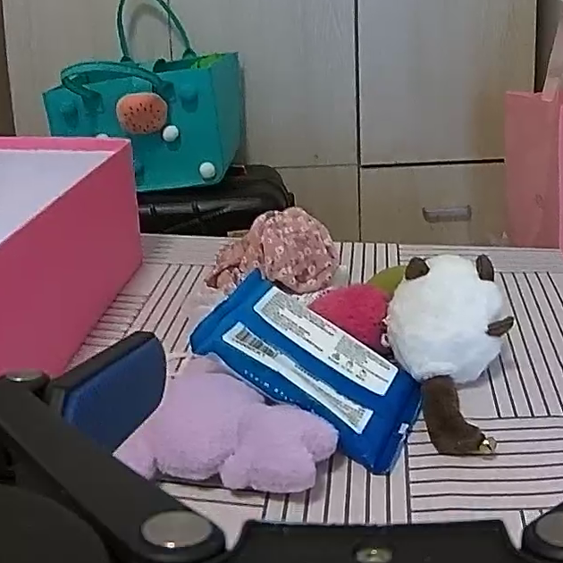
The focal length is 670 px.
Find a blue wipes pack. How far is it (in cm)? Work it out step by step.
Position in the image: (306, 364)
Edge pixels: (217, 305), (408, 436)
Apparent span = sqrt((408 - 217)**2 + (436 - 305)**2) = 232 px
Actual span ~ 13.2 cm
Distance from the camera = focal length * actual span / apparent span = 670 * 13.2 / 232 = 38.1 cm
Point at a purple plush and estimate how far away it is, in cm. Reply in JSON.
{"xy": [236, 439], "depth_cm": 31.1}
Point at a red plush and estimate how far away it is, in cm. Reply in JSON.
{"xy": [351, 310], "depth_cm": 41.9}
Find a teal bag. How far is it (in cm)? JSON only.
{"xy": [150, 113], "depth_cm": 102.4}
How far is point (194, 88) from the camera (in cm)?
104.5
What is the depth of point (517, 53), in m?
1.267
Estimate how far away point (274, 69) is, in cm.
123.8
